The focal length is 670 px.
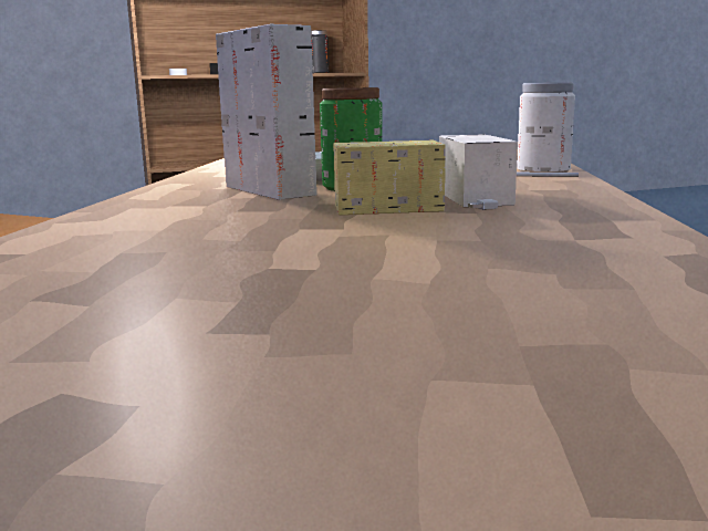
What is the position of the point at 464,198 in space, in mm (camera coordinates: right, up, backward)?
(126, 76, -766)

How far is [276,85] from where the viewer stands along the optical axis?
81.4 cm

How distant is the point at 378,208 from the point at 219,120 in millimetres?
1576

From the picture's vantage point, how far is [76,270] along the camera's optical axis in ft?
1.744

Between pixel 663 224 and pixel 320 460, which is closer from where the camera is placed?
pixel 320 460

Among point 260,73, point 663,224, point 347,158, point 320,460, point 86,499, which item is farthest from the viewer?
point 260,73

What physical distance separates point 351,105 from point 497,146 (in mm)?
213

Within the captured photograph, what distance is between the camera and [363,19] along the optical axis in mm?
2070

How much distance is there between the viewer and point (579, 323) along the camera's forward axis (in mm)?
391

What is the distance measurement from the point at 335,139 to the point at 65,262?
16.76 inches

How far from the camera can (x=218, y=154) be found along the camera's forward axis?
2.213 metres

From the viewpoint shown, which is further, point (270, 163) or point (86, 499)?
point (270, 163)

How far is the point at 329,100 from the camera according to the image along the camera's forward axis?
88.5cm

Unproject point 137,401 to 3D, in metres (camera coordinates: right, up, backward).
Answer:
(-0.098, -0.061, -0.304)

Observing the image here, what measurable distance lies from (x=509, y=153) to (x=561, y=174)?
27.5 centimetres

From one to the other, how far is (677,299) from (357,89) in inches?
21.41

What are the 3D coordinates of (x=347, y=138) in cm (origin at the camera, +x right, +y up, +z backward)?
(-0.8, 16.6, -88.0)

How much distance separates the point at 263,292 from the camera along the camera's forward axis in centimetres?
46.3

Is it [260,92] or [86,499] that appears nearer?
[86,499]

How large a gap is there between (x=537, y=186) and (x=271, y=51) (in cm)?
39.6

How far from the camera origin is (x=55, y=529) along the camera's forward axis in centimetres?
21.6

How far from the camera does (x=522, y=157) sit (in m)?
1.043

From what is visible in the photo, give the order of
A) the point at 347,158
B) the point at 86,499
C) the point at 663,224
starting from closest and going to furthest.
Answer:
the point at 86,499, the point at 663,224, the point at 347,158
